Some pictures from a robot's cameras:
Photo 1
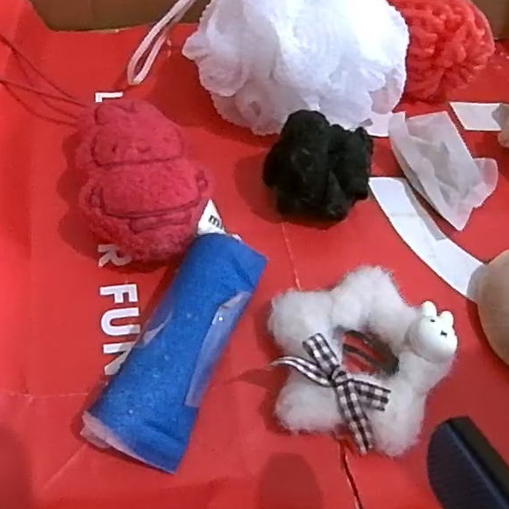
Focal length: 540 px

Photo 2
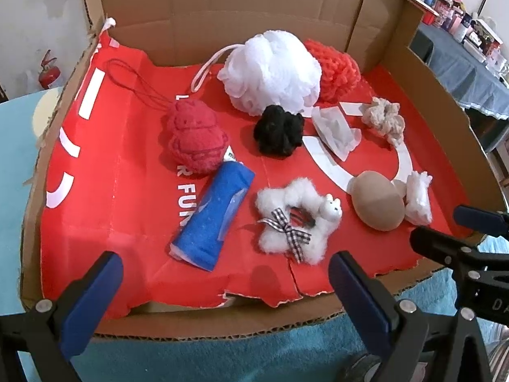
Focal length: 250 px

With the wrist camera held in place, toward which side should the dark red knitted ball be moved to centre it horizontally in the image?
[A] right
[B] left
[B] left
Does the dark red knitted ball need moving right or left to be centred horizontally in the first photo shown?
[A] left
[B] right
[B] right
